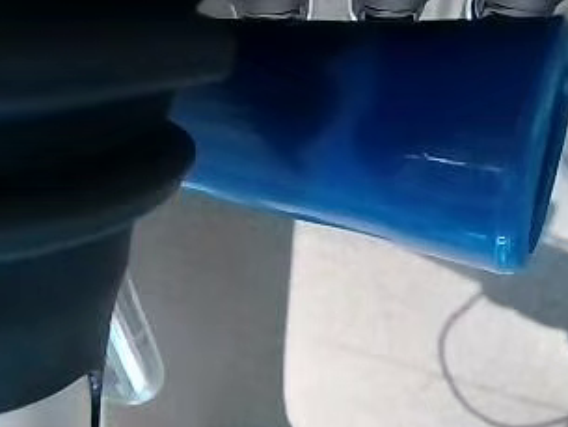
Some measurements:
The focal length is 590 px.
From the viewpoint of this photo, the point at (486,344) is 51.4 cm away.
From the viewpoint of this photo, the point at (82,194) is 6.3 cm away.
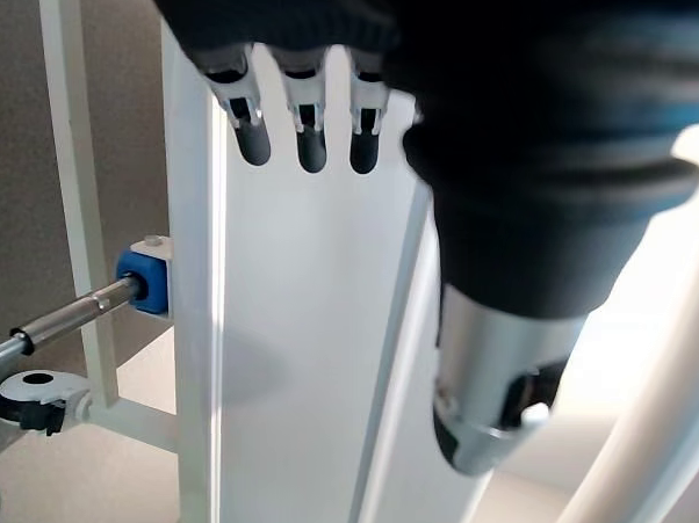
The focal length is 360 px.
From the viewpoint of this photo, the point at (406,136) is 6.8 cm away.
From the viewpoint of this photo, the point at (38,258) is 49.4 cm away.
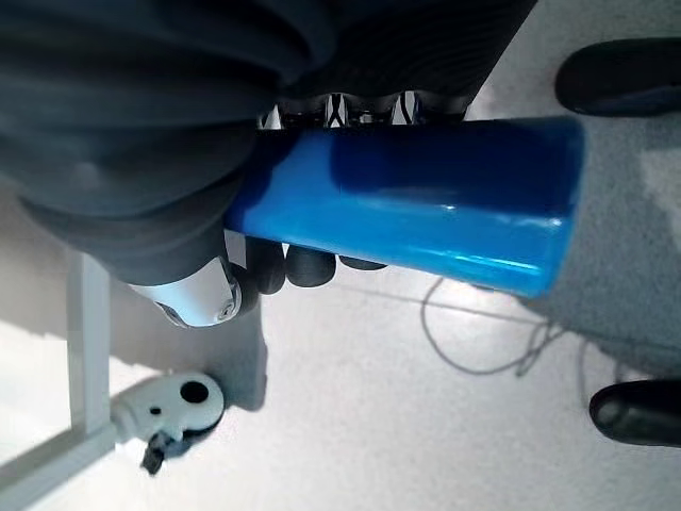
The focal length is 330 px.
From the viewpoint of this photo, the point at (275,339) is 47.2 cm away.
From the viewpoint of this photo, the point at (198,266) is 8.6 cm away.
